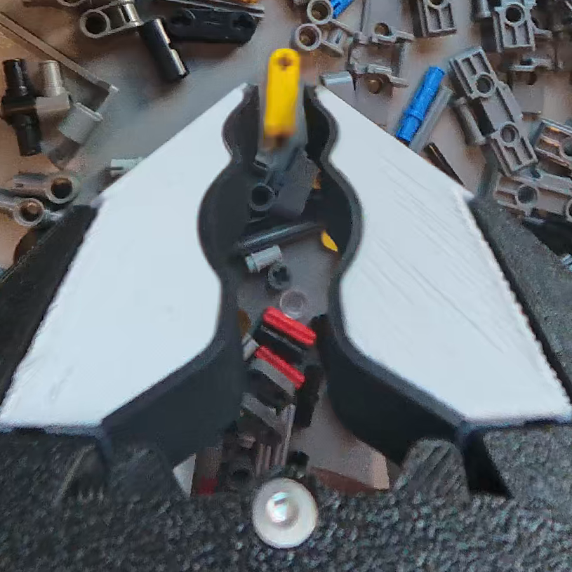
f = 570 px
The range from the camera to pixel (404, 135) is 0.156 m.
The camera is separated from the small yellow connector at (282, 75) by 0.139 m.
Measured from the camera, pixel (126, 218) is 0.092 m away.
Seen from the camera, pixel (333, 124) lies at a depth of 0.113 m.
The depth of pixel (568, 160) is 0.163 m.
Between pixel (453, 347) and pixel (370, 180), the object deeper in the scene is pixel (370, 180).
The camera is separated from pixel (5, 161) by 0.143 m.
